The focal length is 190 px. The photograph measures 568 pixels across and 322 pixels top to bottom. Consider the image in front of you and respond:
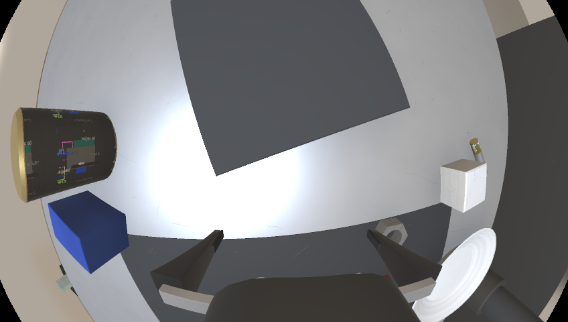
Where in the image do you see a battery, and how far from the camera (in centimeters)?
(477, 150), 12.1 centimeters

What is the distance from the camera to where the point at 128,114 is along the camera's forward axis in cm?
13.8

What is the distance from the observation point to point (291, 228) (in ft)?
0.47

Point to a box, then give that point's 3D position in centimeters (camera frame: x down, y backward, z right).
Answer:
(280,74), at (-4.9, -10.0, -0.2)

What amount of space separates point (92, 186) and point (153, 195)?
117 mm

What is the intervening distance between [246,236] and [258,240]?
11 mm

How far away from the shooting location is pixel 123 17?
0.406 ft

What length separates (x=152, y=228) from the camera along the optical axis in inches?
5.91

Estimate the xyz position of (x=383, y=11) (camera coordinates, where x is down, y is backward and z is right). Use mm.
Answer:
(-135, -119, 90)

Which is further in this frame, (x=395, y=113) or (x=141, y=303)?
(x=141, y=303)

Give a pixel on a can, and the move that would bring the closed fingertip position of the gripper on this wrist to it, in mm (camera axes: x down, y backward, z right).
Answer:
[82,150], offset (-61, 32, -176)

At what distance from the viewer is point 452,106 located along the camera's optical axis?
4.97 inches

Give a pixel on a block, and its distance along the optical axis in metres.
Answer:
[463, 184], 0.104 metres

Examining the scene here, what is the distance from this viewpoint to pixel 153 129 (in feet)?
0.45

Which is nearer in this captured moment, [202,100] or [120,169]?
[202,100]

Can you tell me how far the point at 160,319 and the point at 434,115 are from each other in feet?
1.38

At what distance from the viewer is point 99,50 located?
0.424 feet

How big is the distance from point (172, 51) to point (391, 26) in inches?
7.65

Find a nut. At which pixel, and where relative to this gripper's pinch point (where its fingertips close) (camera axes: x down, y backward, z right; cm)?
[392,225], offset (-0.3, 0.0, 7.5)

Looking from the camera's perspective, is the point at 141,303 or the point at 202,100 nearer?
the point at 202,100

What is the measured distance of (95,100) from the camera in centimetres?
13.7

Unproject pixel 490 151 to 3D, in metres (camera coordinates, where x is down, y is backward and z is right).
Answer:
(-0.011, -0.128, 0.240)

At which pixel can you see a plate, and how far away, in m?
(458, 276), 0.143 m
